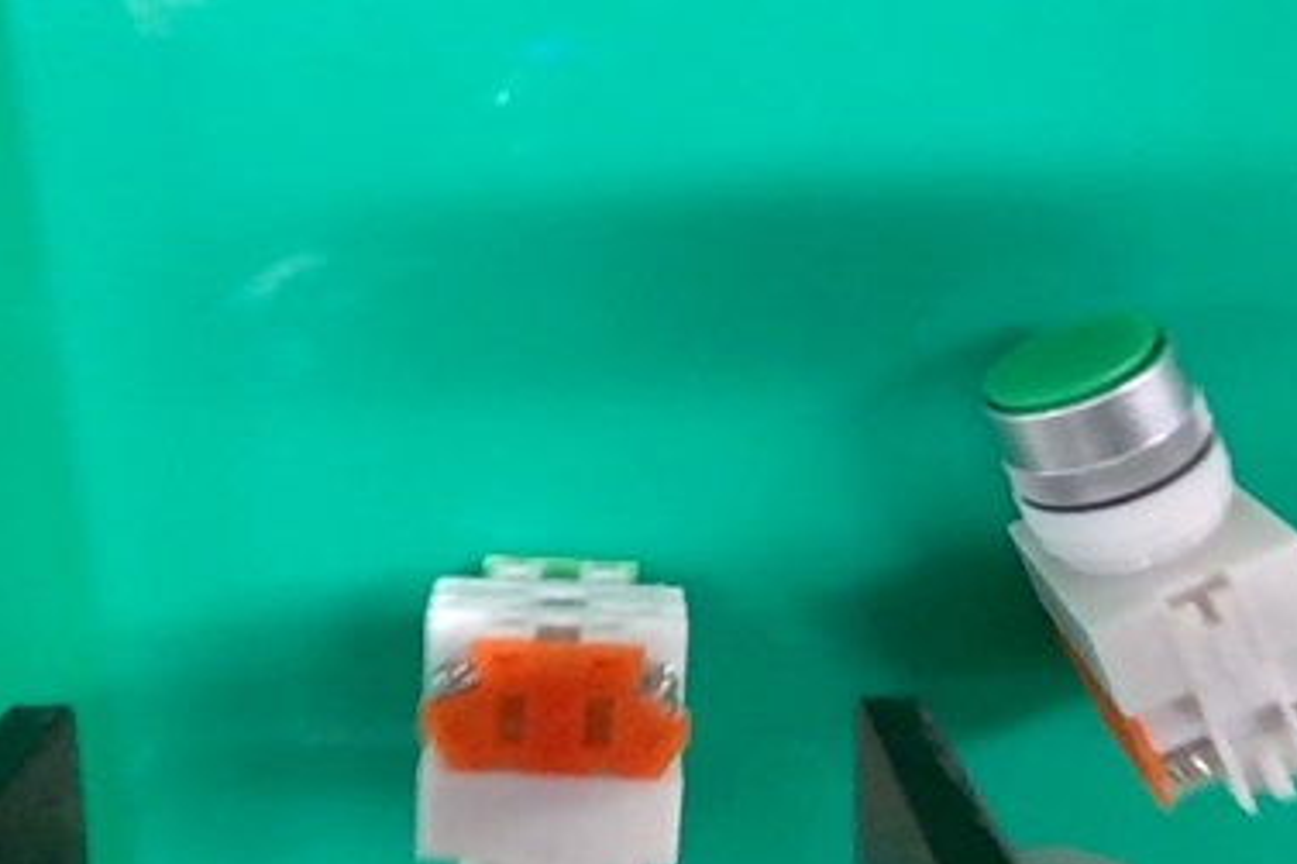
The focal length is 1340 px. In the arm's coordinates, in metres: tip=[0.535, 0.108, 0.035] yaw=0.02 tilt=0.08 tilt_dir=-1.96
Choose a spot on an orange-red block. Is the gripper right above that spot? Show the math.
Orange-red block: pixel (548, 755)
Spot straight below the gripper: (486, 719)
Gap right in the picture ~ 0.008 m
Gap up in the picture ~ -0.005 m
Picture right, in the arm's axes = (cos(yaw), sin(yaw)) = (cos(0.02), sin(0.02)) = (1.000, 0.020)
Picture up, in the arm's axes = (-sin(yaw), cos(yaw)) = (-0.020, 1.000)
Move = gap right * picture right + gap up * picture up = 0.008 * (1.000, 0.020) + (-0.005) * (-0.020, 1.000) = (0.008, -0.005) m
Goal = tip + move = (0.535, 0.108) + (0.008, -0.005) = (0.543, 0.103) m
Length of the move = sqrt(0.008**2 + (-0.005)**2) = 0.009 m
Lined up (within 0.02 m)? 0.009 < 0.02, so yes
